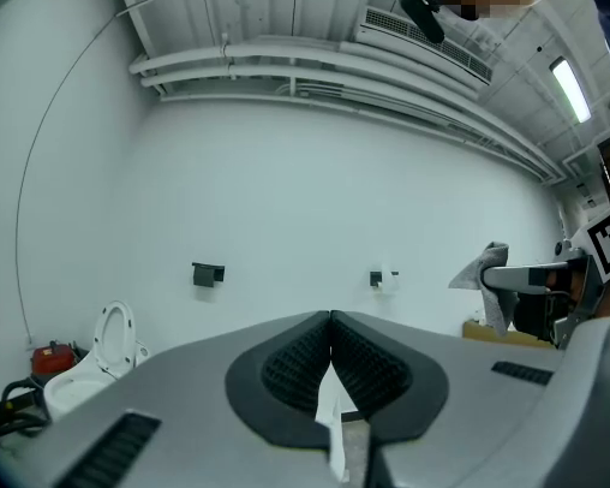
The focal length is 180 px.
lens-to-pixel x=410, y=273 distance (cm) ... 140
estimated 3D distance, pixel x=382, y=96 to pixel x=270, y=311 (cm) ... 224
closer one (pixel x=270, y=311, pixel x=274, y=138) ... pixel x=270, y=311
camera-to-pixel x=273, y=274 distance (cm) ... 133
